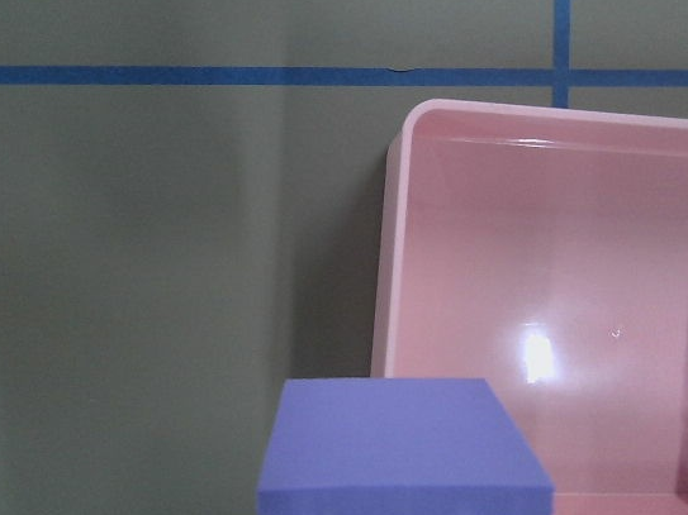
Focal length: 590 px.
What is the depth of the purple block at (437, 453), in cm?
12.4
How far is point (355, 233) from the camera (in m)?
0.353
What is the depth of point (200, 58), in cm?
33.4
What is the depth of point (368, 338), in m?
0.362
